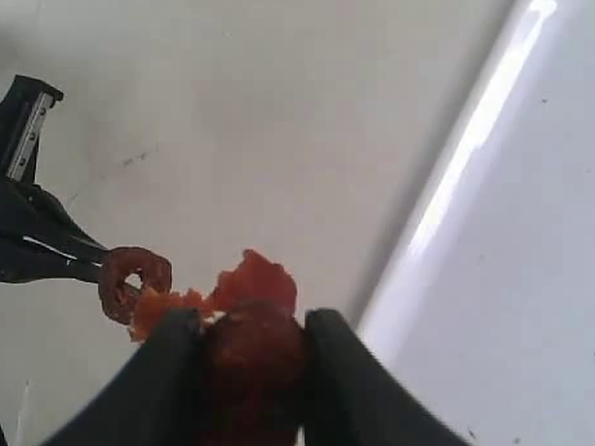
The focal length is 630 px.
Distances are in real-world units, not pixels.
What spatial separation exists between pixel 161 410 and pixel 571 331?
0.663 ft

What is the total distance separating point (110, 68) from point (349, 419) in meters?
0.565

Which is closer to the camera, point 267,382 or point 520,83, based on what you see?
point 267,382

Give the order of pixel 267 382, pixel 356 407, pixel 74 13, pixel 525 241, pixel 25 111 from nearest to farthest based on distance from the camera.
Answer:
pixel 356 407, pixel 267 382, pixel 525 241, pixel 25 111, pixel 74 13

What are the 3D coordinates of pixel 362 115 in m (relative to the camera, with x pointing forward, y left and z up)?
(0.340, -0.034, 0.058)

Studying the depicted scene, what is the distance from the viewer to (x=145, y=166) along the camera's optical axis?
20.32 inches

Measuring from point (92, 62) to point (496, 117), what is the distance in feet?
1.537

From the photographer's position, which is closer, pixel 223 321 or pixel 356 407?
pixel 356 407

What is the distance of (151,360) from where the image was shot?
95 millimetres

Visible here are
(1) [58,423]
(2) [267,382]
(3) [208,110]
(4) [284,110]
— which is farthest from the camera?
(1) [58,423]

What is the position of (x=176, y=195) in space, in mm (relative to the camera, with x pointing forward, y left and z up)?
(474, 91, 21)

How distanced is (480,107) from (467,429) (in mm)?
134

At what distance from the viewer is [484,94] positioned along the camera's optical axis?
0.275m

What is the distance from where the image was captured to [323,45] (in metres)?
0.369

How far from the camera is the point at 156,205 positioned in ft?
1.620

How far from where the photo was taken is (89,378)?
546 mm

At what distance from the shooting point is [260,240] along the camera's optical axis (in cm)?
39.2

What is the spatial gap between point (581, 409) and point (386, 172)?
0.134m

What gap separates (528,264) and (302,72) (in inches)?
7.18

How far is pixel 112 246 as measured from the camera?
542 mm

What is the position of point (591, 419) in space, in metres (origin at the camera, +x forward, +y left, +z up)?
(0.239, -0.103, -0.068)

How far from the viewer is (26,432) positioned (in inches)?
25.02
